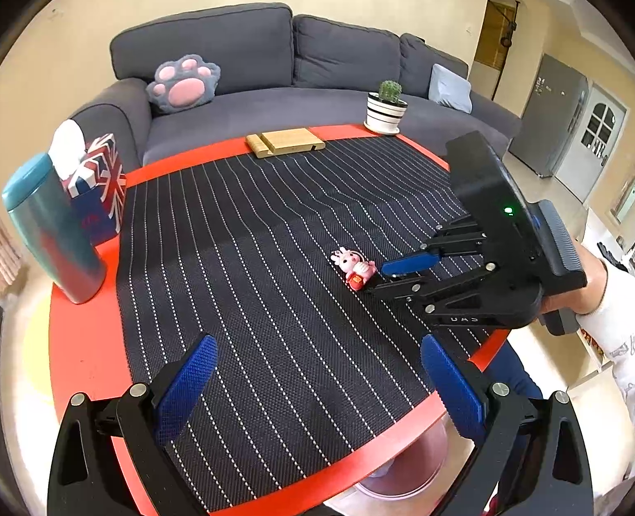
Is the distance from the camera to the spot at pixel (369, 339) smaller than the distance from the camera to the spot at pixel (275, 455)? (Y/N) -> N
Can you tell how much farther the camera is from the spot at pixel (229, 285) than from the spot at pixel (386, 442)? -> ~7.9 centimetres
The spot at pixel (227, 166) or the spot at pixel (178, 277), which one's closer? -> the spot at pixel (178, 277)
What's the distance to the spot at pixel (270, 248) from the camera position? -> ~25.9 centimetres
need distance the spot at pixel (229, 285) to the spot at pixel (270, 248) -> ~5.8 centimetres
